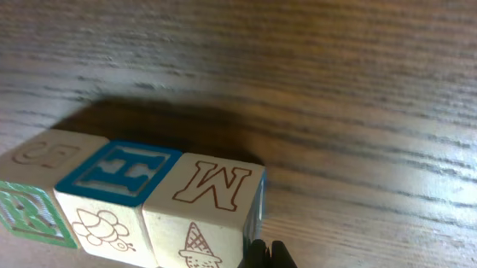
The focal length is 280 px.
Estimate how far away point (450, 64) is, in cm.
6.9
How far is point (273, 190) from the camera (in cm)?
10.4
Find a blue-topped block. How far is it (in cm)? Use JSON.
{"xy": [116, 178], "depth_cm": 8.7}
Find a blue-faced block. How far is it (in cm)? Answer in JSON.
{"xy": [104, 190], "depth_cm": 8.3}
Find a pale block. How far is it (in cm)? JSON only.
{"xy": [32, 166], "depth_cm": 9.0}
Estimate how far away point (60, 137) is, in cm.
10.3
